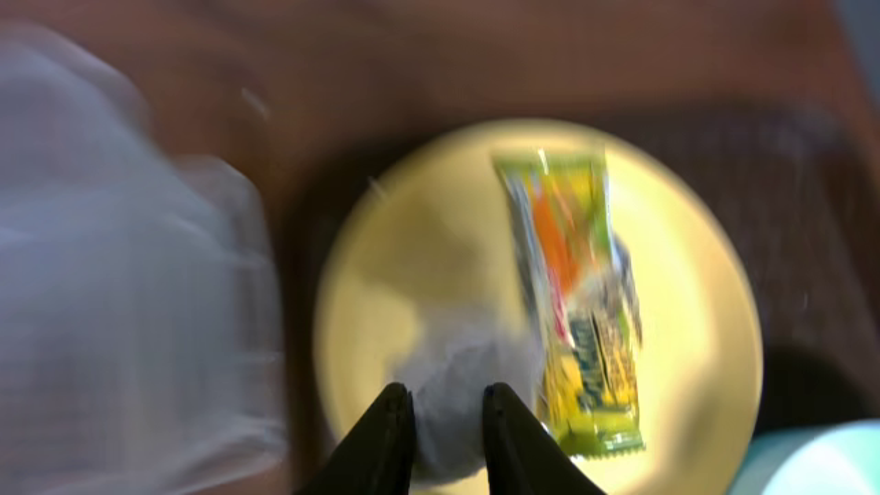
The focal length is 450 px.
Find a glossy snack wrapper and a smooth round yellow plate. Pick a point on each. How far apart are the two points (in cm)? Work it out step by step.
Glossy snack wrapper: at (579, 293), depth ≈ 19.8 cm
Smooth round yellow plate: at (422, 252), depth ≈ 20.7 cm
Offset in the image plane ≈ 7.2 cm
Depth offset = 20.7 - 19.8 = 0.9 cm
Total distance = sqrt(offset in the image plane^2 + depth offset^2) = sqrt(7.2^2 + 0.9^2) = 7.3 cm
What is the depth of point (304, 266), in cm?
20.9
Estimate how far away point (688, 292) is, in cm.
20.6
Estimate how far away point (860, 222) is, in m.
0.231
